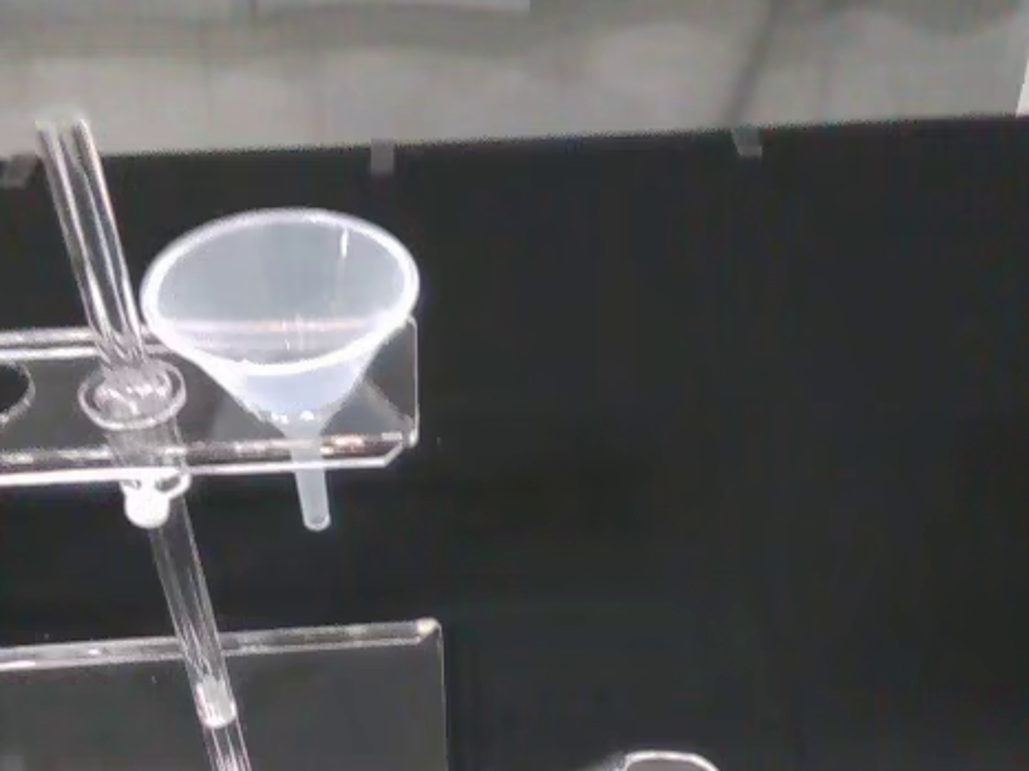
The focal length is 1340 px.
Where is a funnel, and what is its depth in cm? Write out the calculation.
Location: (277, 299)
Endpoints: (234, 396), (409, 257)
Size in pixels = √((409 − 234)² + (396 − 257)²) = 223 px
Physical size ≈ 7.6 cm
Depth = focal length × physical size ÷ size in pixels = 1340 × 7.6 ÷ 223 = 45.7 cm
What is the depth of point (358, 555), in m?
0.67
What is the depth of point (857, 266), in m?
0.87
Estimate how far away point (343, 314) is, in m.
0.47
